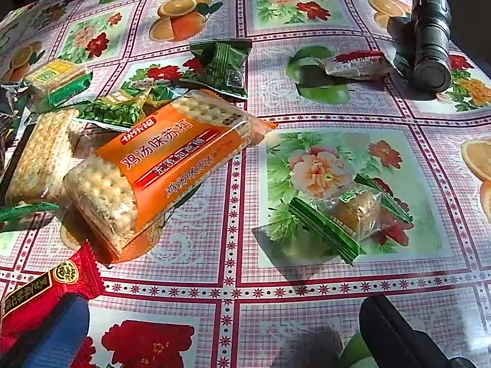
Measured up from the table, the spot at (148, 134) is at 21 mm.
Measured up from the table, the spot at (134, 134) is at 21 mm.
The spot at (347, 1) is 28 mm above the table.
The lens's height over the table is 135 mm.
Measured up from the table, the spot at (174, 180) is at 16 mm.
